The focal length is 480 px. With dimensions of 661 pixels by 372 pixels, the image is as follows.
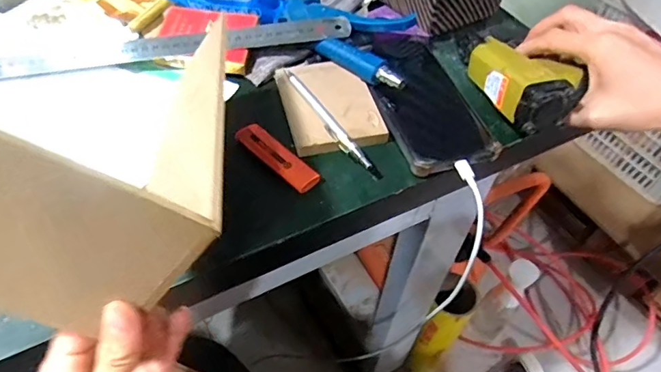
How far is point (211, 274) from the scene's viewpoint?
347mm

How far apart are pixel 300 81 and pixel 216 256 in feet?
0.608

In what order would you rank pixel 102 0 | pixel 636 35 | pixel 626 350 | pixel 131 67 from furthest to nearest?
pixel 626 350 > pixel 102 0 > pixel 131 67 > pixel 636 35

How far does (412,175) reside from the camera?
1.315 feet

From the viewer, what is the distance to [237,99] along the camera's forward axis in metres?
0.450

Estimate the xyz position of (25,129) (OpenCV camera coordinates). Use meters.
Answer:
(-0.267, -0.050, 0.407)

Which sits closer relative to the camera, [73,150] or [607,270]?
[73,150]

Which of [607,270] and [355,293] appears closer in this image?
[355,293]

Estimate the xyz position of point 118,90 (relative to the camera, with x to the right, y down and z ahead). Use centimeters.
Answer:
(-20.3, -9.1, 45.0)

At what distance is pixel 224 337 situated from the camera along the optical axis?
3.448ft

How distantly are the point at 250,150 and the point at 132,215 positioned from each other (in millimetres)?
216

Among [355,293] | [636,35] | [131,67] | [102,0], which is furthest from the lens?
[355,293]

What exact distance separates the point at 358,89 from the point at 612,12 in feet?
2.846

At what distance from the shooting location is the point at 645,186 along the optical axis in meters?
1.213

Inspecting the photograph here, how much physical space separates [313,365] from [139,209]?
2.905ft

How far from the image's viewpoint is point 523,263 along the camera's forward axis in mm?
918

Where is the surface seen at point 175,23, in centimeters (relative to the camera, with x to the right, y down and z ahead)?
(-15.4, -16.1, 47.2)

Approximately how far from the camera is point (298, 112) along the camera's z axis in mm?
427

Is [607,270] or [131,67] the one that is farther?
[607,270]

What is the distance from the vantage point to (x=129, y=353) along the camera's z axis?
219 millimetres

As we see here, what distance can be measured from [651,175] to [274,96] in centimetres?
110.8

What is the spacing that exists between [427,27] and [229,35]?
20.1 cm

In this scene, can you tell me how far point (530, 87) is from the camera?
15.14 inches
